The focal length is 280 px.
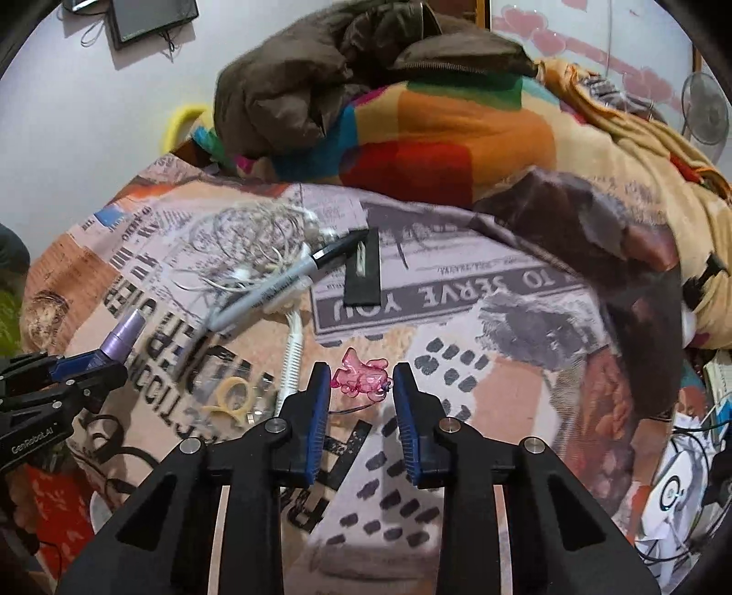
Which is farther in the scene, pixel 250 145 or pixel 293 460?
pixel 250 145

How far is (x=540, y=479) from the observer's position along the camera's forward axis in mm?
48

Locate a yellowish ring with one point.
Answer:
(233, 396)

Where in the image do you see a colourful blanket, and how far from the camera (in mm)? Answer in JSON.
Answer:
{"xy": [435, 137], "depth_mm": 274}

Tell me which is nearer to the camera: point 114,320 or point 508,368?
point 508,368

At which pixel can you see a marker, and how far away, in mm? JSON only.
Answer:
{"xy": [284, 285], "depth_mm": 188}

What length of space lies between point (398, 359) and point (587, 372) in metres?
0.138

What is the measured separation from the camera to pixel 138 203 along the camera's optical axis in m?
0.359

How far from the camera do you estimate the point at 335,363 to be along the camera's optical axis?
0.164 m

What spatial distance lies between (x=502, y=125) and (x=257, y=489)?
0.363 m

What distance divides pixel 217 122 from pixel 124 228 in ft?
0.703

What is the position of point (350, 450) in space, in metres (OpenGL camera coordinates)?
(-0.004, -0.077, -0.134)

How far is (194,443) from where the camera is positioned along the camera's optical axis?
62 millimetres

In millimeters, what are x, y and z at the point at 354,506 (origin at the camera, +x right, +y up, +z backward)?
(-1, -102, -115)

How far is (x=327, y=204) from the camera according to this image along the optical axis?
0.849ft

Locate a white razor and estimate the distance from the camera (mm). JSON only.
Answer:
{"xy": [293, 352], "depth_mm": 166}

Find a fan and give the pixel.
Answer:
(705, 109)

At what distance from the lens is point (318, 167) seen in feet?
1.177

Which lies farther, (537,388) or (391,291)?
(391,291)

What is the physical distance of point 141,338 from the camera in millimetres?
192

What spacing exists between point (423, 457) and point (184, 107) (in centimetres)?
148.1

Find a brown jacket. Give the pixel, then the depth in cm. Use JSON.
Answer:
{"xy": [330, 77], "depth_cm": 25.1}

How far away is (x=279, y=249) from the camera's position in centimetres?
22.9
